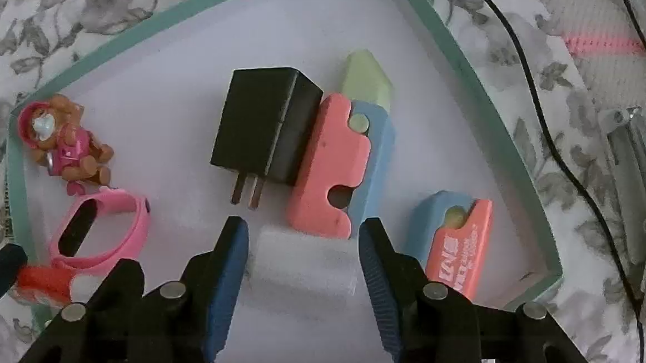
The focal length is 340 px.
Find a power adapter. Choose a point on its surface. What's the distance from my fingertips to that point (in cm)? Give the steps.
Where the fingertips would meet: at (302, 230), depth ≈ 12.9 cm
Power adapter: at (270, 109), depth ≈ 16.2 cm
Forward = object depth - fingertip depth = 16.2 - 12.9 = 3.3 cm
Right of the fingertips ≈ -1.5 cm
Down from the fingertips ≈ -4.9 cm
Straight-line distance = √(forward² + right² + down²) = √(3.3² + (-1.5)² + (-4.9)²) = 6.1 cm
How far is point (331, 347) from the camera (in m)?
0.15
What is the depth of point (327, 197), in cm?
15.7
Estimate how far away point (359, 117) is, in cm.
16.6
